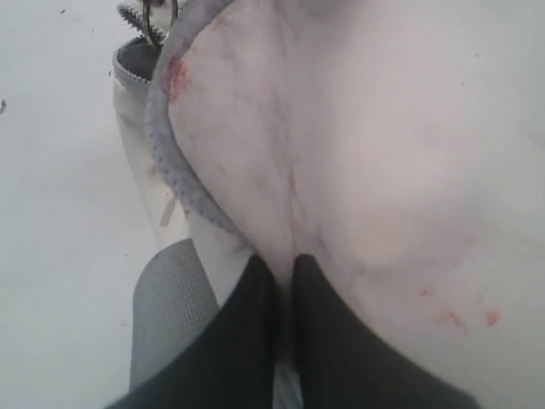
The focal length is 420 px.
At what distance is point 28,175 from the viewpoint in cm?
28.6

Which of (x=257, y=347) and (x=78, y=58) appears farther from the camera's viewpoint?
(x=78, y=58)

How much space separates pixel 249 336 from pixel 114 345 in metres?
0.200

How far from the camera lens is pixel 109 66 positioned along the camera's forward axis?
30.0 centimetres

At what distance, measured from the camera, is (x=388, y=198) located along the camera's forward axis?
9.34 inches

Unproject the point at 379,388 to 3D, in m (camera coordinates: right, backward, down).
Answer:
(0.015, -0.059, 0.028)

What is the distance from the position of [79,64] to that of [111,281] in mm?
158

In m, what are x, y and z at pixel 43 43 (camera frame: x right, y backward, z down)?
(-0.168, -0.313, -0.106)

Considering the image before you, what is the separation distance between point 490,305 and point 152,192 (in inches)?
8.02

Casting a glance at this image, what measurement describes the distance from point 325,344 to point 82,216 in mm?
238

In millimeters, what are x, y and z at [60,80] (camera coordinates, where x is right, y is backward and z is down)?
(-151, -303, -75)

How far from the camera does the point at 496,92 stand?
25.1 centimetres

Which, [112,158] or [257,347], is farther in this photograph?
[112,158]

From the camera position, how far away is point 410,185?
239 millimetres

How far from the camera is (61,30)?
12.37 inches

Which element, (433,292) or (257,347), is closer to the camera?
(257,347)

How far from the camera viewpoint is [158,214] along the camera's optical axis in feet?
0.867

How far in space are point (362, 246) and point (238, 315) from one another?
15.6cm

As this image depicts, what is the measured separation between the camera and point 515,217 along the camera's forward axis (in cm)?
22.8

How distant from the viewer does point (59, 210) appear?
0.277 m

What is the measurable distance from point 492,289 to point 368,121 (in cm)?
11.2

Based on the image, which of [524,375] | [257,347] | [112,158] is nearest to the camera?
[257,347]

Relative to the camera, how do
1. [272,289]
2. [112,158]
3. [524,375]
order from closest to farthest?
[272,289] < [524,375] < [112,158]
